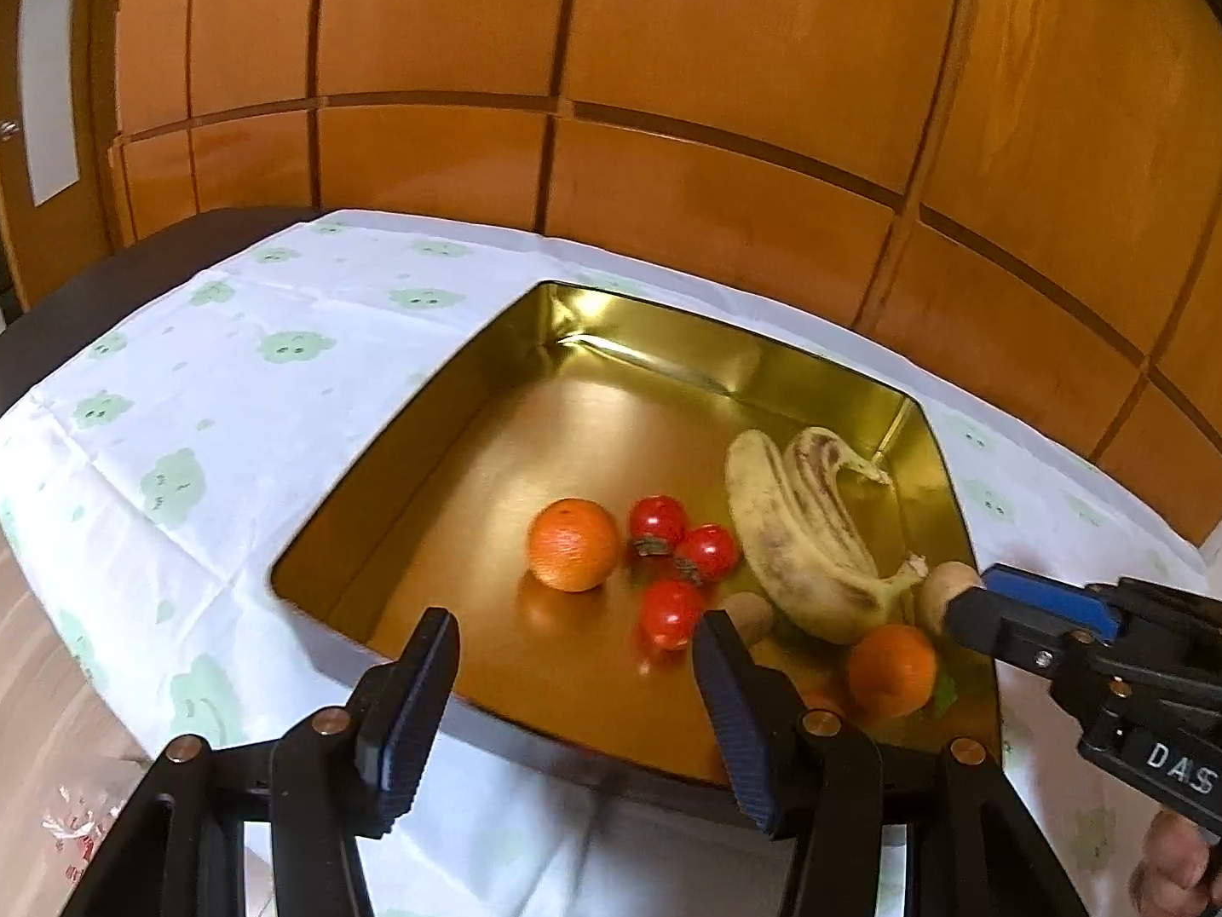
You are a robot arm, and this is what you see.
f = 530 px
In image coordinates, must the orange fruit @ (575, 546) move up or down to reach the gold tray @ (613, 400)?
[A] up
[B] down

A

Look at the orange fruit @ (575, 546). Is the gold tray @ (613, 400) closer to the camera than that, or farther?
[A] closer
[B] farther

B

If the orange fruit @ (575, 546) marks the destination, how far should the red tomato @ (670, 611) travel left/right, up/down and forward/back as the camera sees it?
[A] left 3.7 cm; down 2.6 cm; forward 0.6 cm
[B] right 3.7 cm; down 2.6 cm; forward 0.6 cm
[C] right 3.7 cm; up 2.6 cm; forward 0.6 cm
[D] left 3.7 cm; up 2.6 cm; forward 0.6 cm

D

The gripper's maximum opening is 5.7 cm. Is the orange fruit @ (575, 546) too wide to go between the fingers?
[A] Yes
[B] No

B

